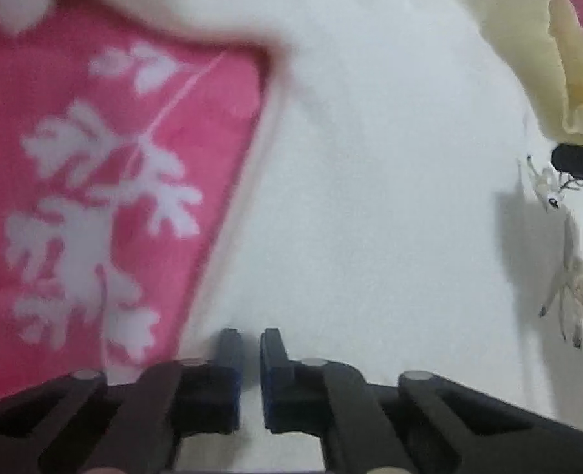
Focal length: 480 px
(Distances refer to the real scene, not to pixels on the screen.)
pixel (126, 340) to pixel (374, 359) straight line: 11 centimetres.
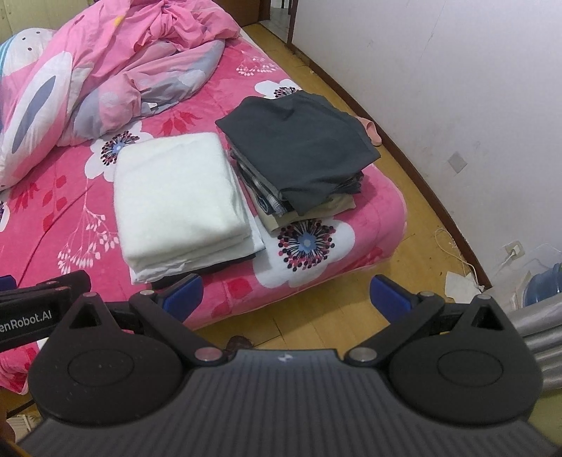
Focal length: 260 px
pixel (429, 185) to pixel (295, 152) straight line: 122 centimetres.
